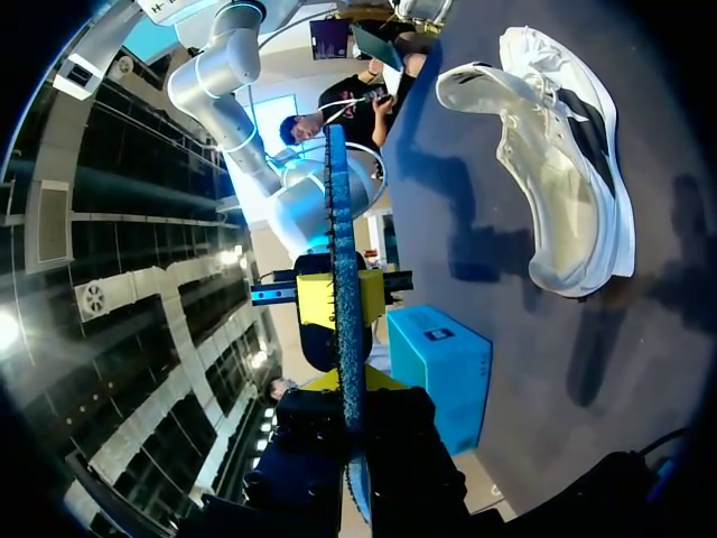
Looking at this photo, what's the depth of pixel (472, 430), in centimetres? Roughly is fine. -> 40 centimetres or so.
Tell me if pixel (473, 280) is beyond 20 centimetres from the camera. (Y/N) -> Y
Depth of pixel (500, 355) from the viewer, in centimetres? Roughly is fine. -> Roughly 36 centimetres from the viewpoint.
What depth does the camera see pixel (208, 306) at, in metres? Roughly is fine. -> 4.45 metres, roughly.
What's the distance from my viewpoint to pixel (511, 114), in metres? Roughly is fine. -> 0.14 metres, roughly.
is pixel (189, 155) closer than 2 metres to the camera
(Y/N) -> N
